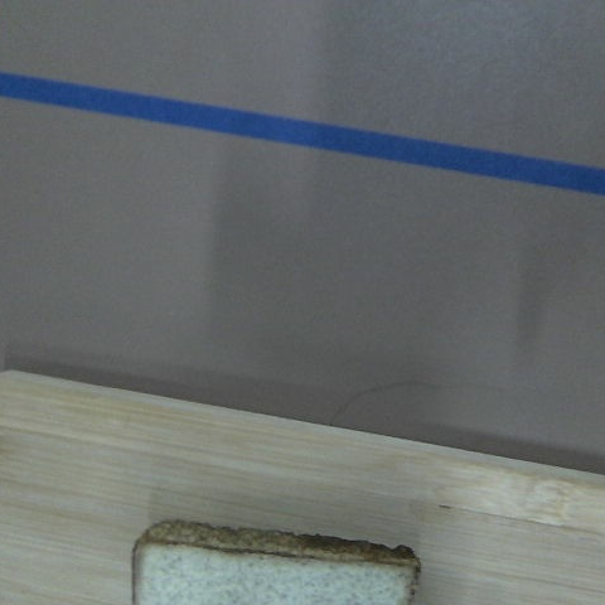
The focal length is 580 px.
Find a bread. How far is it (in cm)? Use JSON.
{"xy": [187, 564], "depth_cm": 22.2}
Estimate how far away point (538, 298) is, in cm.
23.5
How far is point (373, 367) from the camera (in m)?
0.243
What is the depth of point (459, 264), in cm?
23.6
